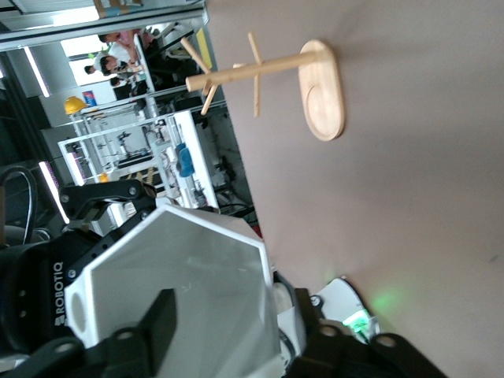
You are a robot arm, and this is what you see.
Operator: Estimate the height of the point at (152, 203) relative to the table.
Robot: Its height is 423 mm.
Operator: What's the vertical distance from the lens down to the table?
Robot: The camera is at 420 mm.
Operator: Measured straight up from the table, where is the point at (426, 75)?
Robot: Its height is 0 mm.
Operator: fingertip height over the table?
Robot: I'd estimate 399 mm.
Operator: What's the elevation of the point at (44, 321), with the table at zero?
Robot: Its height is 513 mm.
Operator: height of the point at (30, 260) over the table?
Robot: Its height is 510 mm.
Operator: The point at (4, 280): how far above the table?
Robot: Its height is 522 mm.
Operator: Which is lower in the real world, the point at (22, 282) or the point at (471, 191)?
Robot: The point at (471, 191) is lower.
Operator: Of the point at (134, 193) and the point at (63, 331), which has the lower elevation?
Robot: The point at (134, 193) is lower.
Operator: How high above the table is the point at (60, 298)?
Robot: Its height is 501 mm.
